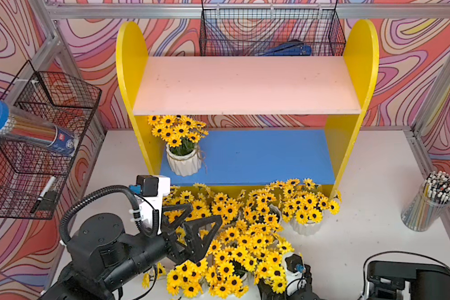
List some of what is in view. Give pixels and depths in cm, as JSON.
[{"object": "yellow wooden shelf unit", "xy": [340, 87], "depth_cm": 74.4}, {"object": "blue object in back basket", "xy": [296, 48], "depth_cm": 90.2}, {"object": "clear cup of pencils", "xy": [437, 191], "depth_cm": 83.8}]
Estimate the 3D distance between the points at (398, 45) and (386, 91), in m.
0.171
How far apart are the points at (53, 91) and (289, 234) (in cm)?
81.4
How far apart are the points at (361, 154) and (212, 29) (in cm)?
65.0
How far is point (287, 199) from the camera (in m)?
0.882
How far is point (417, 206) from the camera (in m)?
0.915
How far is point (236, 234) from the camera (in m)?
0.776
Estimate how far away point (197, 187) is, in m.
0.906
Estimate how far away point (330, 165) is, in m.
0.944
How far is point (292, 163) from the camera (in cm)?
93.7
